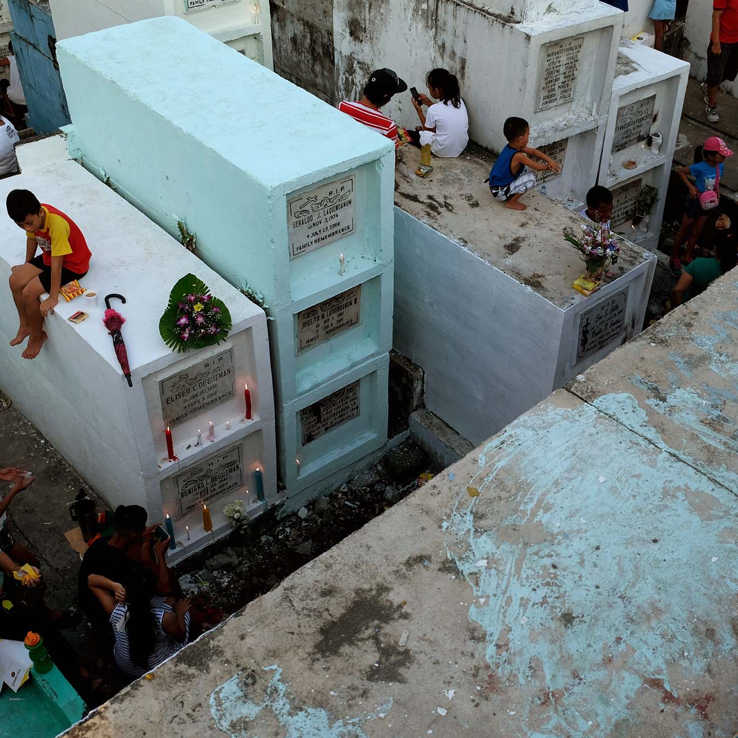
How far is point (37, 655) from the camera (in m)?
5.363
